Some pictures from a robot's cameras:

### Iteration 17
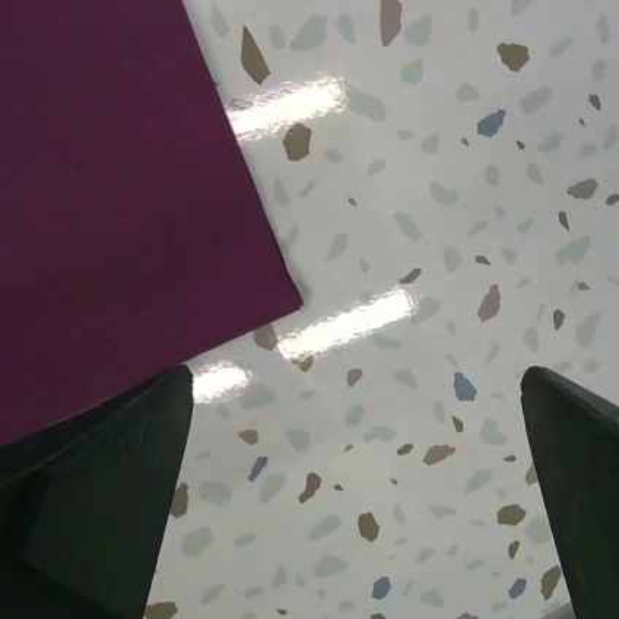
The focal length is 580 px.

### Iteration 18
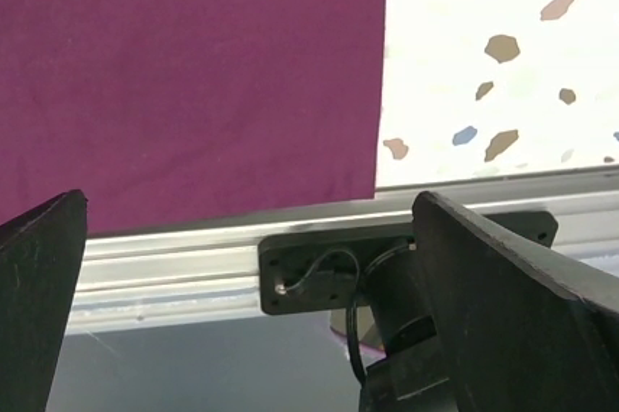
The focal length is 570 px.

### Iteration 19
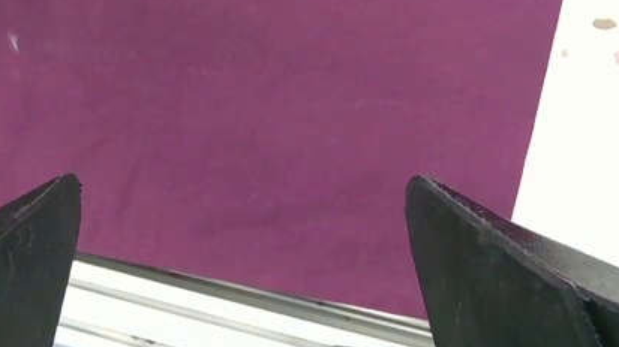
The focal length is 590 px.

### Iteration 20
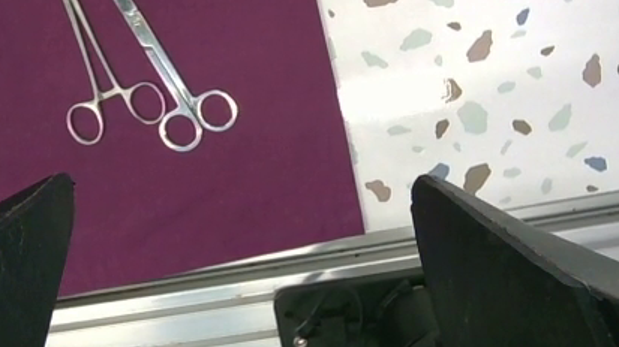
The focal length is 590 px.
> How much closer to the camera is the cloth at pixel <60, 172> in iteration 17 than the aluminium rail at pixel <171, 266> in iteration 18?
110 mm
